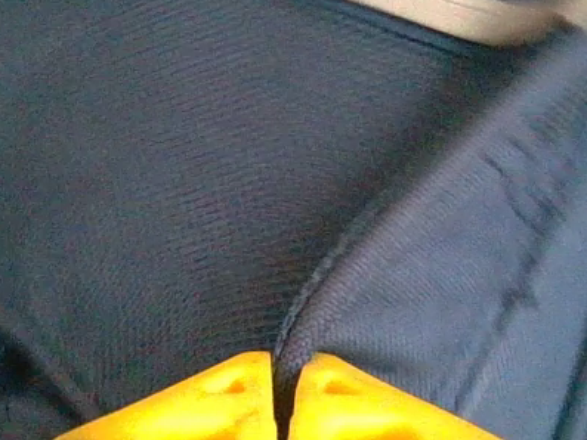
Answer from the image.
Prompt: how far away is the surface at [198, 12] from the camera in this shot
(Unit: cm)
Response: Approx. 15.9 cm.

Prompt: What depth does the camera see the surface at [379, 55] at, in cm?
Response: Approx. 15.5 cm.

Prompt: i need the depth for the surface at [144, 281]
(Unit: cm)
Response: Approx. 13.6 cm.

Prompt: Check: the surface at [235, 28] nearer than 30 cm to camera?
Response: Yes.

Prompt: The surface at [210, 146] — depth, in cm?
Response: Approx. 14.6 cm.

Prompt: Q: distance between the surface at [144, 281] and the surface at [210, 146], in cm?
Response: Approx. 3.7 cm.

